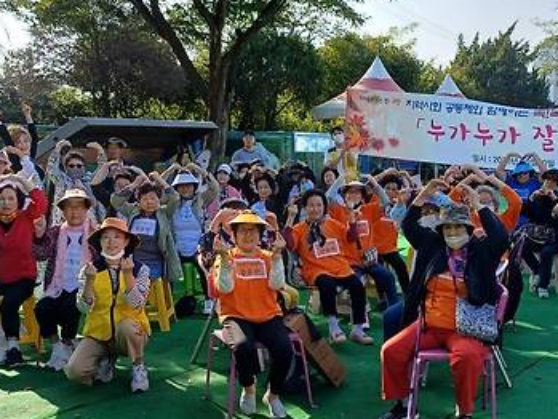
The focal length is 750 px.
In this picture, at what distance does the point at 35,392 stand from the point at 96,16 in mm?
16734

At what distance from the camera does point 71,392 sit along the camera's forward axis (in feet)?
18.7

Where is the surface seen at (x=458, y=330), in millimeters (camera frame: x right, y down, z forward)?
(1092, 739, 4498)

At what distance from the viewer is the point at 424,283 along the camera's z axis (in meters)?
4.69

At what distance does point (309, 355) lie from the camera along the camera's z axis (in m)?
5.40

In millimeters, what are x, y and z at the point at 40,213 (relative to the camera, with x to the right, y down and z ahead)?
(-1979, 39, 6653)

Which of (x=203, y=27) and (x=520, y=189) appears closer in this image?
(x=520, y=189)

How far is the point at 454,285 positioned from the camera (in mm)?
4630

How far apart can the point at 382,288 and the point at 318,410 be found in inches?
94.6

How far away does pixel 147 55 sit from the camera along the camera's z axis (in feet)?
80.5

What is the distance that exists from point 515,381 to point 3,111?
22.5 m

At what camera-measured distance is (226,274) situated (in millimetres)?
5169

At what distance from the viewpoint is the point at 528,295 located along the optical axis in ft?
28.9

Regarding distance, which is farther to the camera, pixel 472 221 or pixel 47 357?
pixel 47 357

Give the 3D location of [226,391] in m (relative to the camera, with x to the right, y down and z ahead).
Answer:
(-0.38, 1.33, 5.59)

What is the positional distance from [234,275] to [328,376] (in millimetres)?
1017

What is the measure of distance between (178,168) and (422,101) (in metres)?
3.67

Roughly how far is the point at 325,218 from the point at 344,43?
2601 centimetres

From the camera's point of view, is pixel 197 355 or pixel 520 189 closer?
pixel 197 355

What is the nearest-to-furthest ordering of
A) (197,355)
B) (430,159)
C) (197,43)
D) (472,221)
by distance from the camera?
(472,221)
(197,355)
(430,159)
(197,43)

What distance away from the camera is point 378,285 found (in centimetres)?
729

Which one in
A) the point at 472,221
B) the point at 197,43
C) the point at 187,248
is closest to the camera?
the point at 472,221

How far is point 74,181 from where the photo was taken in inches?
330
